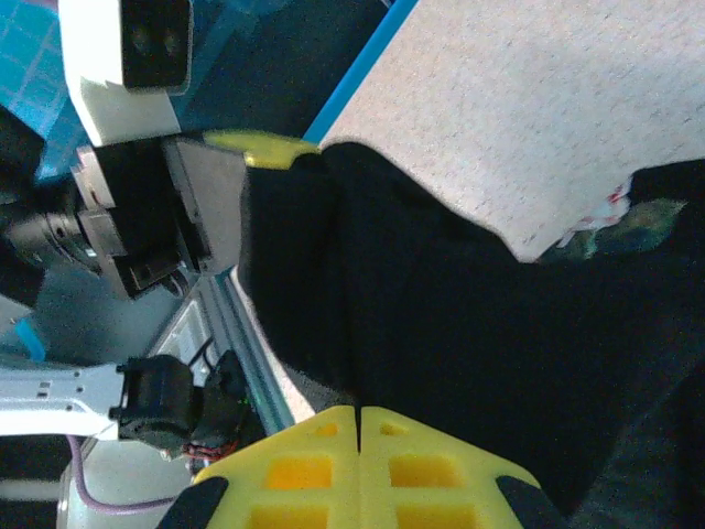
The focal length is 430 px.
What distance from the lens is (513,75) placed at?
0.429 meters

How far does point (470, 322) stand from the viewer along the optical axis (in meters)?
0.135

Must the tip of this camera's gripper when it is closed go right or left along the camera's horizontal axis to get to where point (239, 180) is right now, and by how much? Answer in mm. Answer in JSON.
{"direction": "left", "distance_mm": 47}

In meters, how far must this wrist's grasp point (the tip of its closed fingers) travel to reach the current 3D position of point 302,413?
0.394

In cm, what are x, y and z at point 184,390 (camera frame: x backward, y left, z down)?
(-45.3, 17.9, 12.9)

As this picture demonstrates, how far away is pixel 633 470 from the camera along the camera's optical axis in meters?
0.225

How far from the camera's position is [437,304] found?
0.457 ft

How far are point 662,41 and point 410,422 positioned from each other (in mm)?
402

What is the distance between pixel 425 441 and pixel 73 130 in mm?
658

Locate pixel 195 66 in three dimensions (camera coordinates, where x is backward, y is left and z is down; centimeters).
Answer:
(-59.5, 22.1, -28.1)

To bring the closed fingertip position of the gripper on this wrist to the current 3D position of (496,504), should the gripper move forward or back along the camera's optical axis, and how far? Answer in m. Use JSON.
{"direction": "back", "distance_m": 0.037}

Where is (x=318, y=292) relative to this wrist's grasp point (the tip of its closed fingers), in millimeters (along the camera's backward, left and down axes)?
(-54, 13, -27)

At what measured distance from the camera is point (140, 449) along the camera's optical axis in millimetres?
682

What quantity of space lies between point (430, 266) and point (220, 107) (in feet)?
1.937

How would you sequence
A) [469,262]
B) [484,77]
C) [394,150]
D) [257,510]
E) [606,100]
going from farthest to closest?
[394,150]
[484,77]
[606,100]
[469,262]
[257,510]

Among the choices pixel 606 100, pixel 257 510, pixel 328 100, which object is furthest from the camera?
pixel 328 100

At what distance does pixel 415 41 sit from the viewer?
1.873 feet

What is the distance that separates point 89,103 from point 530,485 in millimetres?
205

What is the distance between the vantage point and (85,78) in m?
0.178

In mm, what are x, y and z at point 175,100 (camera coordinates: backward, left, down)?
(-607, 253, -238)

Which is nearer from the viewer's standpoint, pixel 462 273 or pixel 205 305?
pixel 462 273

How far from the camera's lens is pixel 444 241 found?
0.496ft

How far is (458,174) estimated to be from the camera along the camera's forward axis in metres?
0.433

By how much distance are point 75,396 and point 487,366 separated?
42.0 cm

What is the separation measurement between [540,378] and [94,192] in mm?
182

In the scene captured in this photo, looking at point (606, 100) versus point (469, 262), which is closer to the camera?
point (469, 262)
